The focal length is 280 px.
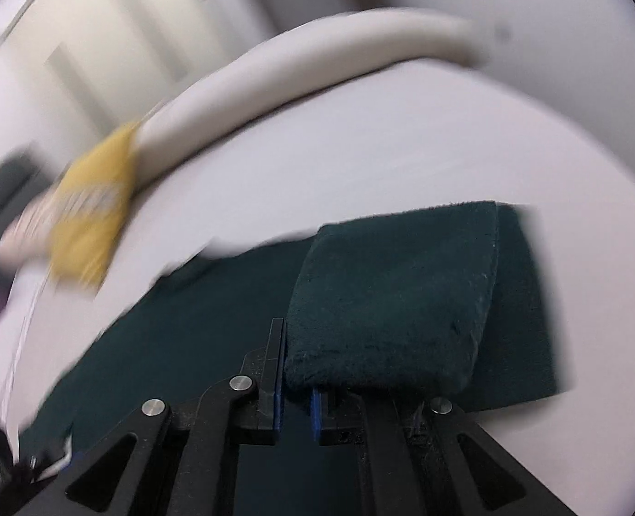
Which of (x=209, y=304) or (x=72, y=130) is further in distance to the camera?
(x=72, y=130)

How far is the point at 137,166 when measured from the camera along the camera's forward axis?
62.9 cm

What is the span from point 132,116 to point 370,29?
2.198 metres

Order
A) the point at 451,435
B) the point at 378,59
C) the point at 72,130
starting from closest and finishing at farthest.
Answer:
the point at 451,435 < the point at 378,59 < the point at 72,130

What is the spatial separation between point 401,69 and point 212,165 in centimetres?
44.9

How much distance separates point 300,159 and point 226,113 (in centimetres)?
33.3

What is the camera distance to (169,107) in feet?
2.011

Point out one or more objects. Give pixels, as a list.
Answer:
- sleeve cuff (394, 300)

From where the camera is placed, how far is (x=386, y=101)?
41.5 cm

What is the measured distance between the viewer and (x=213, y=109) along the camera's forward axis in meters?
0.575

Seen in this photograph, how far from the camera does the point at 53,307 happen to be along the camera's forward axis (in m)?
0.536

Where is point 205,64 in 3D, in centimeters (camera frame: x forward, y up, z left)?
(168.4, 148.7, 82.4)

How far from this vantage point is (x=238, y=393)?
0.075 m

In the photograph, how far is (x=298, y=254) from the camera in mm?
273

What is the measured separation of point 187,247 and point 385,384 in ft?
1.210

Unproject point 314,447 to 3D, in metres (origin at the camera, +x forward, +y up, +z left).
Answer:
(0.157, -0.125, 0.000)

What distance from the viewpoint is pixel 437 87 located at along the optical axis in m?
0.381

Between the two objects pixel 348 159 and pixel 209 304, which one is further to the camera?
pixel 348 159
